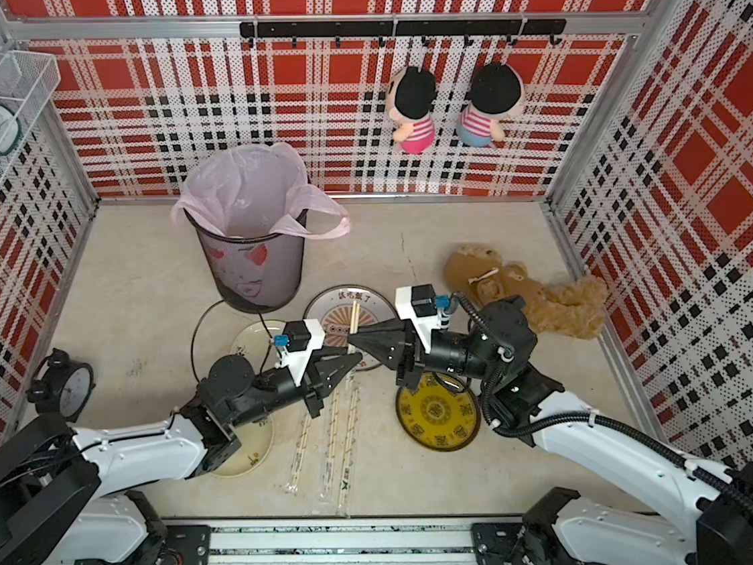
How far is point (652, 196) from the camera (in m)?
0.940
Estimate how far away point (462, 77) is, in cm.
103.4
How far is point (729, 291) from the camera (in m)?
0.775
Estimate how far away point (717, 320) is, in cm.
79.7
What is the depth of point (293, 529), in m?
0.783
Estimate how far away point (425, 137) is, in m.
1.016
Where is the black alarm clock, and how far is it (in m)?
(60, 386), 0.825 m
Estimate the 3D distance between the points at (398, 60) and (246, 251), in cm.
50.7
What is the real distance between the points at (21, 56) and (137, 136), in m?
0.285
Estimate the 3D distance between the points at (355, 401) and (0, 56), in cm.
89.5
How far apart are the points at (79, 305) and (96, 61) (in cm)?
51.2
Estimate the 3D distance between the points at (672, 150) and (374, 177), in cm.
62.0
